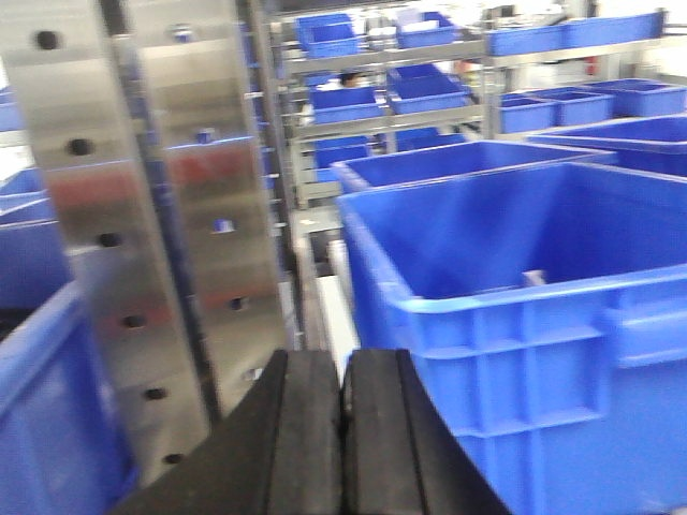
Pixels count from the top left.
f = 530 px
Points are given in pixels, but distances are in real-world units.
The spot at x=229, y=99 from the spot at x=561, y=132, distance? The distance is about 101.8 centimeters.
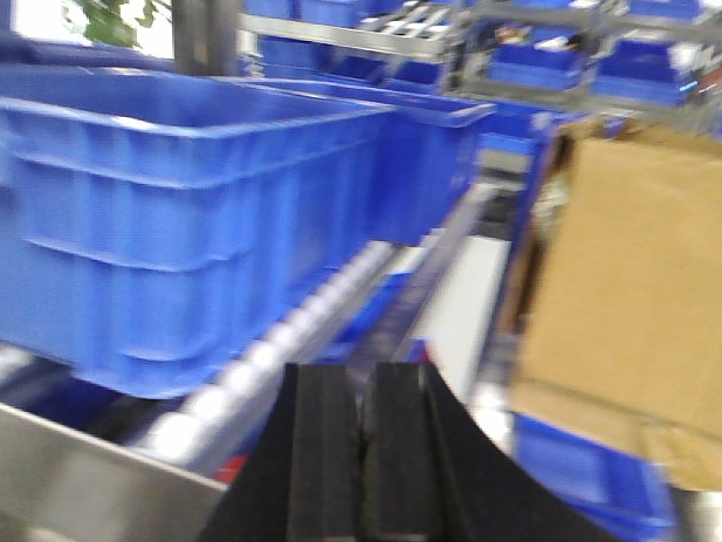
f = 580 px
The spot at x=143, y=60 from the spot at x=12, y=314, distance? The distance is about 73.6 centimeters.
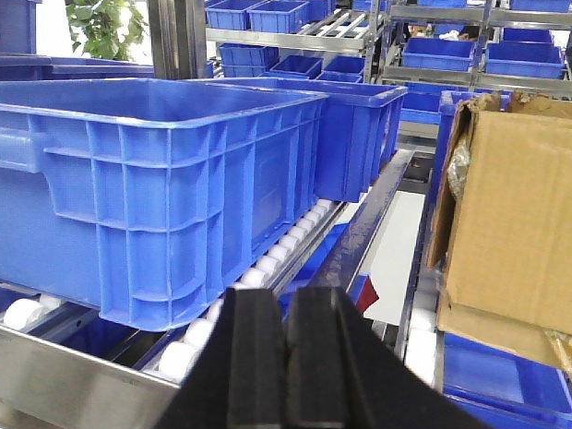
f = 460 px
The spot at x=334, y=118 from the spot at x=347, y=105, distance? The distance is about 2.7 centimeters.
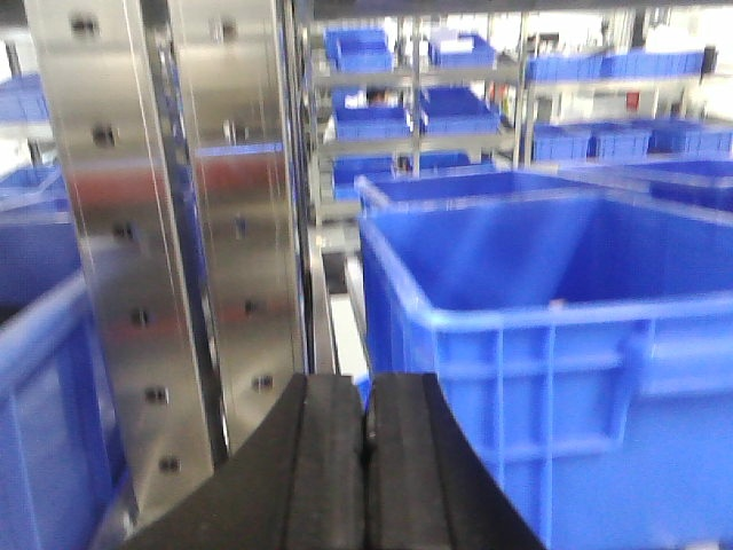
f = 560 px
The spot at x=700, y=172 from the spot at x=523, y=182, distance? The distance is about 29.4 centimeters.
